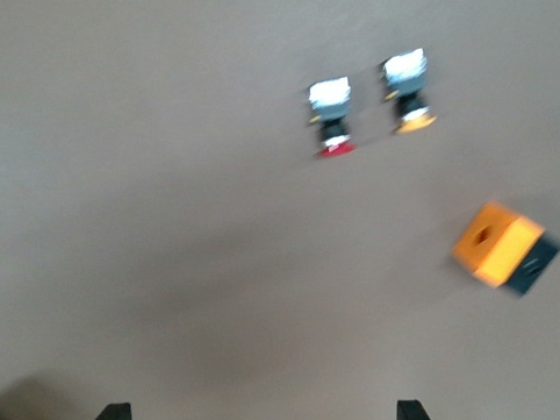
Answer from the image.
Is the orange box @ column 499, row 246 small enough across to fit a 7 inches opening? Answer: Yes.
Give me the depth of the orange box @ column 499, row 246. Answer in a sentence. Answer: Measured from the camera, the orange box @ column 499, row 246 is 18.7 inches away.
